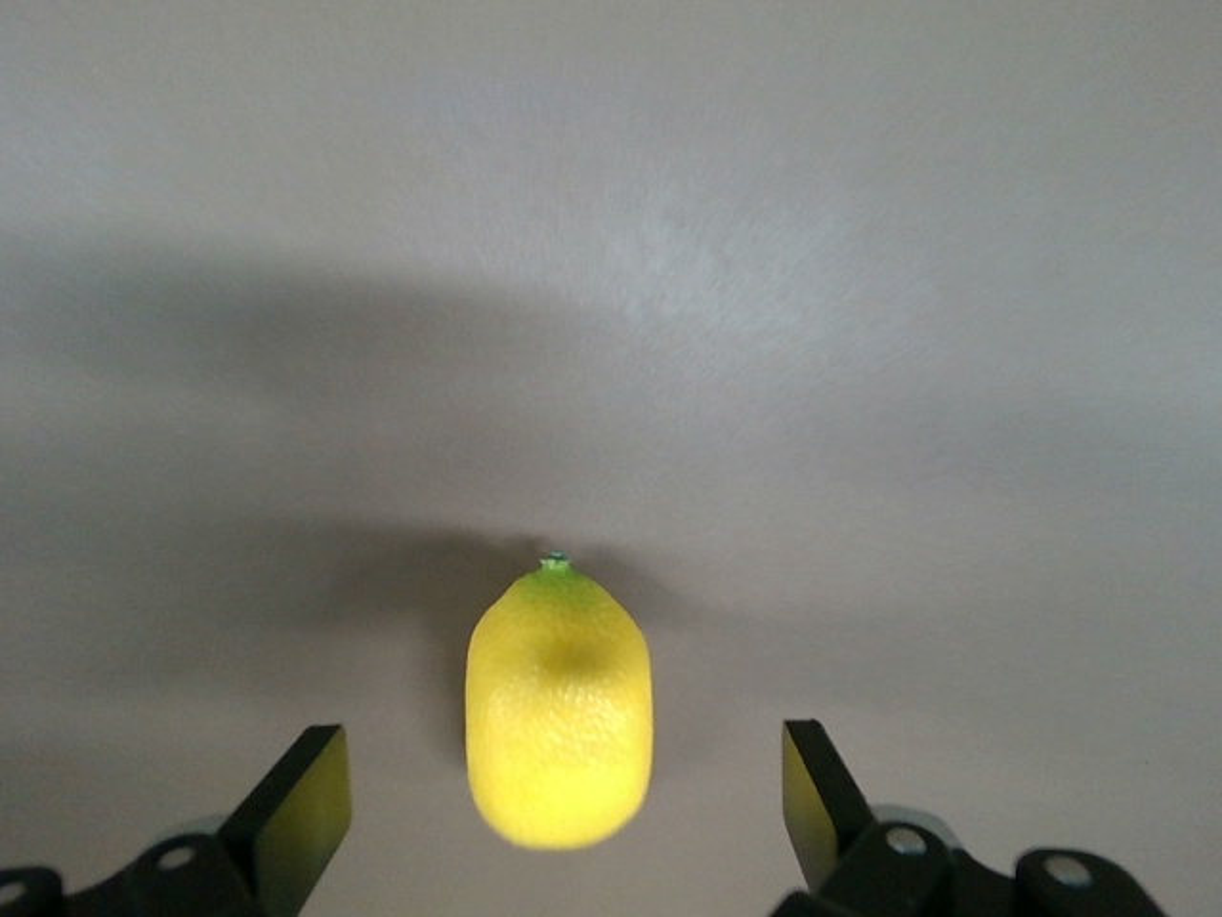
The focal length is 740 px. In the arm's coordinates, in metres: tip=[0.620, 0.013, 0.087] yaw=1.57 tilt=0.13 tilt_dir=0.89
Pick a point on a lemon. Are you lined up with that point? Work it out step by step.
Lemon: at (558, 658)
Spot straight below the gripper: (561, 659)
Gap right in the picture ≈ -0.001 m
Gap up in the picture ≈ 0.000 m
Picture right, in the arm's axes = (cos(yaw), sin(yaw)) = (cos(1.57), sin(1.57)) = (0.001, 1.000)
Picture up, in the arm's axes = (-sin(yaw), cos(yaw)) = (-1.000, 0.001)
Move = gap right · picture right + gap up · picture up = -0.001 · (0.001, 1.000) + 0.000 · (-1.000, 0.001) = (0.000, -0.001) m
Target = tip + move = (0.620, 0.013) + (0.000, -0.001) = (0.620, 0.012) m
Length of the move = √(0.000² + (-0.001)²) = 0.001 m
Lined up (within 0.02 m)? 0.001 < 0.02, so yes
